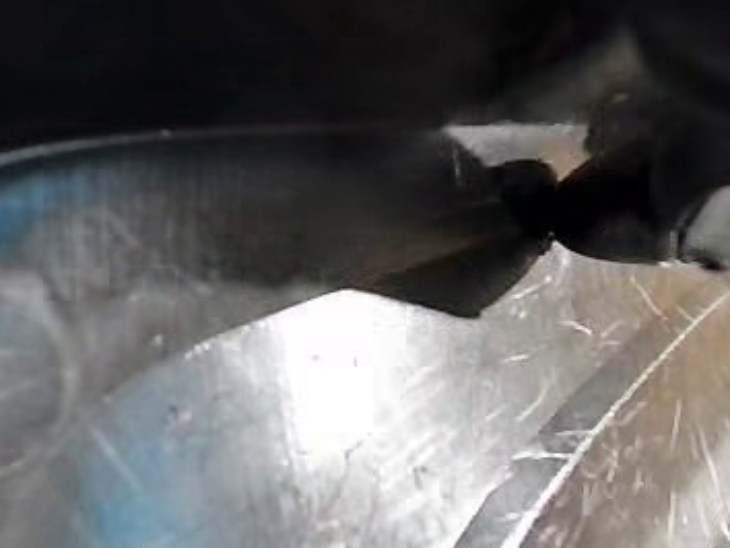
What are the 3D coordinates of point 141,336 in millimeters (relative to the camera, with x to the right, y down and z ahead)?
(-33, 9, 89)

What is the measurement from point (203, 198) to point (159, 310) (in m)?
0.018

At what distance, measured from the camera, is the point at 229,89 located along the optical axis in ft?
0.286

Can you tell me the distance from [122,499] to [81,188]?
45mm

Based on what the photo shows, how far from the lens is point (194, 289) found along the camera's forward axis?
0.093 metres

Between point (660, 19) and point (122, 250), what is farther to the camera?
point (122, 250)

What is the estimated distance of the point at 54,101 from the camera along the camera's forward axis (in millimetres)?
78

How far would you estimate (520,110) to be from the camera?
107 millimetres

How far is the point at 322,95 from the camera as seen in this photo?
9.4 cm

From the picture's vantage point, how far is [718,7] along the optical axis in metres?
0.058

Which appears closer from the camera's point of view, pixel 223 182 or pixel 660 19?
pixel 660 19

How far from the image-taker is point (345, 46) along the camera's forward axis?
87mm

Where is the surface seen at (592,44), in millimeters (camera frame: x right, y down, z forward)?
(33, -34, 95)

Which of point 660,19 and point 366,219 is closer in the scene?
point 660,19

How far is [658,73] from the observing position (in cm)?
6.9

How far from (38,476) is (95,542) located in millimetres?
12

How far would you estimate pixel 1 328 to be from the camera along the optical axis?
0.261 feet

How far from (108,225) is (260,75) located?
0.099 ft

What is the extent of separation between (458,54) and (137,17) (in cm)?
4.6

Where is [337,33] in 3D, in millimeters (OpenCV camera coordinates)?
(-4, -32, 85)

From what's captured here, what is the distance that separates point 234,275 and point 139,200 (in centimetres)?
1.8
